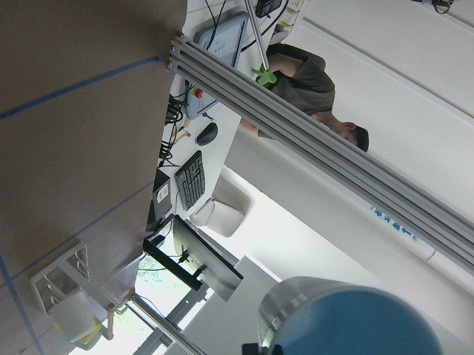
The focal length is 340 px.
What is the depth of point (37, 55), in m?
0.419
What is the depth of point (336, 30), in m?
2.322
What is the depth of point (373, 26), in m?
2.179
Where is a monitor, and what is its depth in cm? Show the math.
Pixel: (216, 271)
Opposite edges: (172, 231), (234, 289)
Apparent size = √((234 − 172)² + (289 − 231)²) = 85 px
Actual size ≈ 30.9 cm
Depth = focal length × actual size / apparent size = 340 × 30.9 / 85 = 123.6 cm
